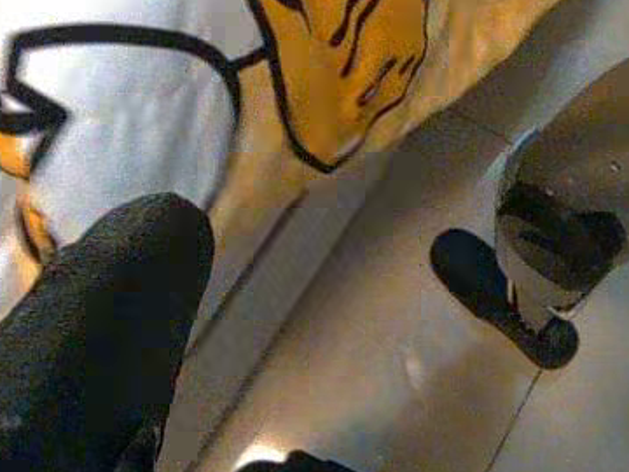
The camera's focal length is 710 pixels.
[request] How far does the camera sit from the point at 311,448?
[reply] around 695 millimeters
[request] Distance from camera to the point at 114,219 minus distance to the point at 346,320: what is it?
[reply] around -630 millimeters
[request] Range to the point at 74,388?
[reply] around 67 millimeters
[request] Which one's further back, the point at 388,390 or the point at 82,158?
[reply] the point at 388,390
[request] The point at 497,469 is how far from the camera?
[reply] around 688 millimeters
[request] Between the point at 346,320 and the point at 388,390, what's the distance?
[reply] around 79 millimeters
